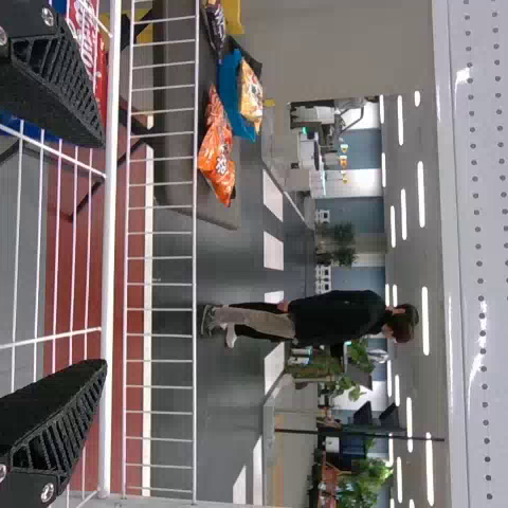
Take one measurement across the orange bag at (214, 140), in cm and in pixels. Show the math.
True span ≈ 33.2 cm
Opposite edges: (210, 91), (219, 199)
Span in pixels = √((219 - 210)² + (199 - 91)²) = 108 px
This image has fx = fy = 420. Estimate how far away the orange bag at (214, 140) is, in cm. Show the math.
Distance = focal length · true span / span in pixels = 420 · 33.2 / 108 = 129.1 cm
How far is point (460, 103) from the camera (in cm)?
39.1
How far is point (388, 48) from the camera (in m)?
1.726
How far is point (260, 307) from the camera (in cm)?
354.5
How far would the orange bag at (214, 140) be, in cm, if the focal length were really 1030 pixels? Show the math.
Distance = focal length · true span / span in pixels = 1030 · 33.2 / 108 = 316.6 cm
